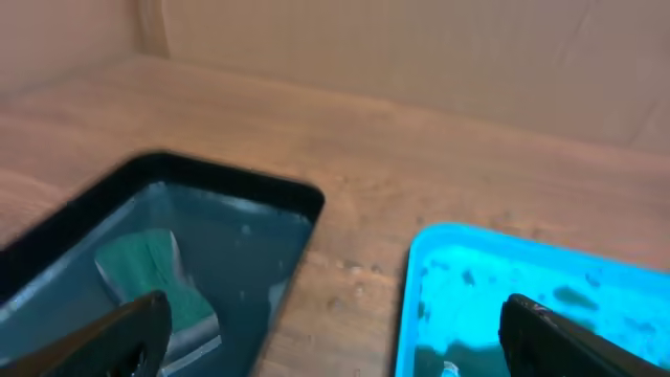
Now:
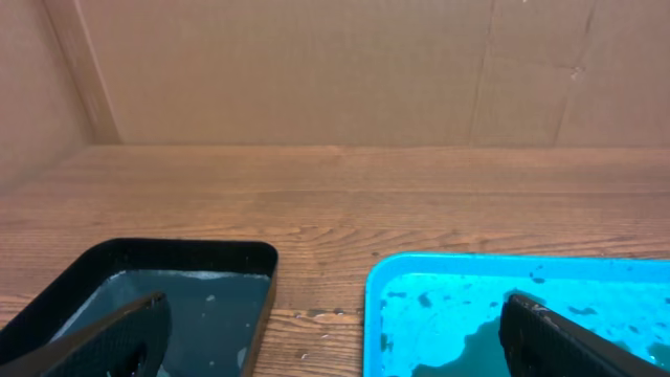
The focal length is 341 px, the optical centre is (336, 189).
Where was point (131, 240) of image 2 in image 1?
[175, 154]
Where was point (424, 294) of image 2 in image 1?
[468, 271]
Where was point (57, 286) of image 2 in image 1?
[99, 184]
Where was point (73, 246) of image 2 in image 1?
[115, 150]
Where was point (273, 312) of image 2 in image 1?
[309, 255]
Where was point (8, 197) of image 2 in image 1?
[57, 91]
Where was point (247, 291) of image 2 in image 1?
[284, 229]
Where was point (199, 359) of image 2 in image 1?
[230, 286]
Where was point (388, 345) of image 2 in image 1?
[425, 313]
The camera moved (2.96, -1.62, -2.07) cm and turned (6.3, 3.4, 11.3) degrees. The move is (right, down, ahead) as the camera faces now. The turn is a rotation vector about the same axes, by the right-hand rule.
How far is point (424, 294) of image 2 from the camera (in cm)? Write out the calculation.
Match in image 1: (468, 271)
Lens distortion: small
Corrected for the turn = (468, 271) rotated by (-6.3, -3.4, -11.3) degrees = (466, 283)
Shift in x = 466 - 424 = 42 px
Pixels from centre = 466 - 336 = 130 px
Depth = (focal length × move right - pixels from centre × move ahead) / shift = (341 × 2.96 - 130 × (-2.07)) / 42 = (1009.36 - (-269.1)) / 42 = 1278.46 / 42 = 30.4 cm
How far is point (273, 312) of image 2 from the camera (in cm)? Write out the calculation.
Match in image 1: (309, 255)
Lens distortion: small
Corrected for the turn = (309, 255) rotated by (-6.3, -3.4, -11.3) degrees = (305, 301)
Shift in x = 305 - 273 = 32 px
Pixels from centre = 305 - 336 = -31 px
Depth = (focal length × move right - pixels from centre × move ahead) / shift = (341 × 2.96 - (-31) × (-2.07)) / 32 = (1009.36 - 64.17) / 32 = 945.19 / 32 = 29.5 cm
